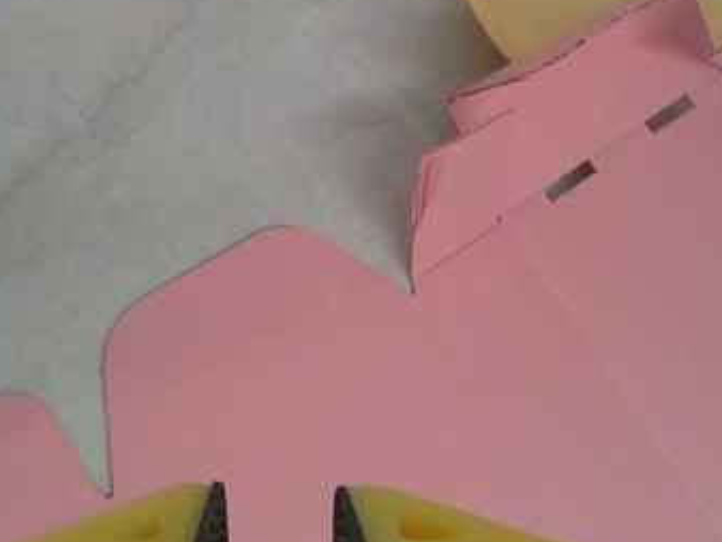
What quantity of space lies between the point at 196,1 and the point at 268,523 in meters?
0.152

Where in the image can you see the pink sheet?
(564, 380)

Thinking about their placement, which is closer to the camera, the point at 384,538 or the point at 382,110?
the point at 384,538

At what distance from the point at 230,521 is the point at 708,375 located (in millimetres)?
161

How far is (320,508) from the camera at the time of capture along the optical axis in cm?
22.2

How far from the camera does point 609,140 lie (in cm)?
29.4

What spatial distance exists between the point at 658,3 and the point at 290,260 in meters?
0.147

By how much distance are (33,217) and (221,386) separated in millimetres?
66

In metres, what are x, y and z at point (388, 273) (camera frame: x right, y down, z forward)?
(0.008, 0.000, 0.248)

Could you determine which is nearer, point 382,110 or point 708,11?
point 382,110

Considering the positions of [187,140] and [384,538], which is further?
[187,140]

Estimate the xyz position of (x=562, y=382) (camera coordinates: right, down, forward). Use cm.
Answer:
(5.9, 3.3, 26.0)

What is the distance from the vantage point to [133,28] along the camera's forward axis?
239 mm

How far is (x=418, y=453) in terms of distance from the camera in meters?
0.237

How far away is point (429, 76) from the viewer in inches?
10.79

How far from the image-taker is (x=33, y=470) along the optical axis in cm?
19.7

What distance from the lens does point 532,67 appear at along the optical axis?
254mm

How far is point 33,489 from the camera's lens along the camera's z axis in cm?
19.6
